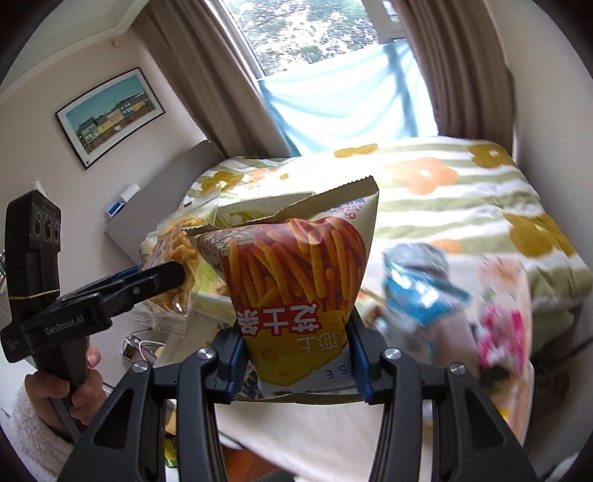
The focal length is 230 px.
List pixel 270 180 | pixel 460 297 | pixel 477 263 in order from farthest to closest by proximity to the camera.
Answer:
1. pixel 270 180
2. pixel 477 263
3. pixel 460 297

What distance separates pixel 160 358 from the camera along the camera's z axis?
435 millimetres

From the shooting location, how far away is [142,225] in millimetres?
1155

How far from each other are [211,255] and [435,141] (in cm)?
124.6

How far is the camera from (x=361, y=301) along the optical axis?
0.307 metres

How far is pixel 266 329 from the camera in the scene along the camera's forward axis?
0.299 ft

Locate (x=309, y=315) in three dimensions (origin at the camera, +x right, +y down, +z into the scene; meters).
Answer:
(0.005, 0.026, 0.091)

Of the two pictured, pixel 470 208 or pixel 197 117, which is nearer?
pixel 470 208

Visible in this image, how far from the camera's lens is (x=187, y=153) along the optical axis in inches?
56.99

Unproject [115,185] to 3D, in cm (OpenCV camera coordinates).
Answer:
(-112.6, -41.0, 103.4)

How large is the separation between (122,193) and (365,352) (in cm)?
153.1

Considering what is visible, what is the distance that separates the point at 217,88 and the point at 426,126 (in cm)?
145.1

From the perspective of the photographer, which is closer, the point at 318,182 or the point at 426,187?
the point at 426,187

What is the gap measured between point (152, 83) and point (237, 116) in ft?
2.548

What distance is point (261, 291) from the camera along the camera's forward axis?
9.3 centimetres

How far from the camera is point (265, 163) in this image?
1482mm

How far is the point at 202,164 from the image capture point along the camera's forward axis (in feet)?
5.053

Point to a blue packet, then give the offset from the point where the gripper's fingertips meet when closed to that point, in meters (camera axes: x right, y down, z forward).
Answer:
(419,286), offset (0.141, 0.003, 0.105)

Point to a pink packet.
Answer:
(500, 334)

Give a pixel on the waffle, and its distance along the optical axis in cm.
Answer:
(178, 256), 14.9 cm
